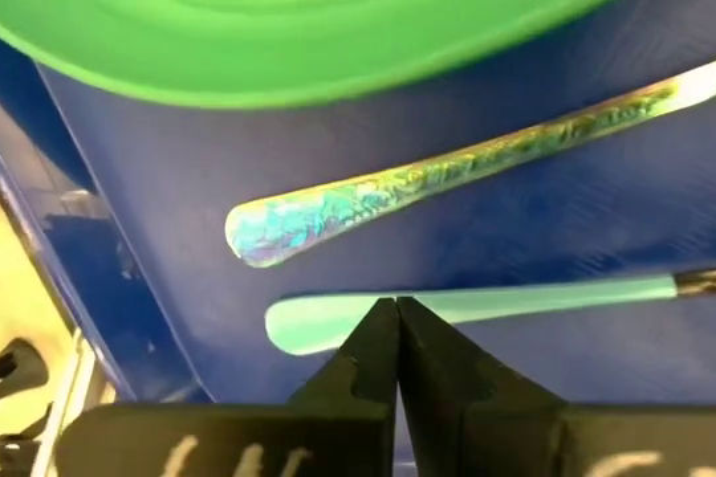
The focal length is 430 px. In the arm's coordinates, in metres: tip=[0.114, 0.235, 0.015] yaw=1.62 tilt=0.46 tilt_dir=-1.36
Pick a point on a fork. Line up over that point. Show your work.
Fork: pixel (455, 174)
Going straight down, the gripper lands at: (416, 280)
Error right in the image ≈ 0.009 m
Error up in the image ≈ 0.033 m
Image right, in the arm's axes = (cos(yaw), sin(yaw)) = (cos(1.62), sin(1.62)) = (-0.049, 0.999)
Image up, in the arm's axes = (-sin(yaw), cos(yaw)) = (-0.999, -0.049)
Move = error right × image right + error up × image up = 0.009 × (-0.049, 0.999) + 0.033 × (-0.999, -0.049) = (-0.033, 0.007) m
New position = tip + move = (0.114, 0.235) + (-0.033, 0.007) = (0.081, 0.242) m
Length of the move = √((-0.033)² + 0.007²) = 0.034 m
Lined up before the move (within 0.02 m)? 0.034 ≥ 0.02, so no
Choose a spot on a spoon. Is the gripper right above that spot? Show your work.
Spoon: pixel (521, 304)
Going straight down, the gripper lands at: (416, 280)
Error right in the image ≈ 0.029 m
Error up in the image ≈ 0.000 m
Image right, in the arm's axes = (cos(yaw), sin(yaw)) = (cos(1.62), sin(1.62)) = (-0.049, 0.999)
Image up, in the arm's axes = (-sin(yaw), cos(yaw)) = (-0.999, -0.049)
Move = error right × image right + error up × image up = 0.029 × (-0.049, 0.999) + 0.000 × (-0.999, -0.049) = (-0.001, 0.029) m
New position = tip + move = (0.114, 0.235) + (-0.001, 0.029) = (0.113, 0.264) m
Length of the move = √((-0.001)² + 0.029²) = 0.029 m
Lined up (within 0.02 m)? 0.029 ≥ 0.02, so no
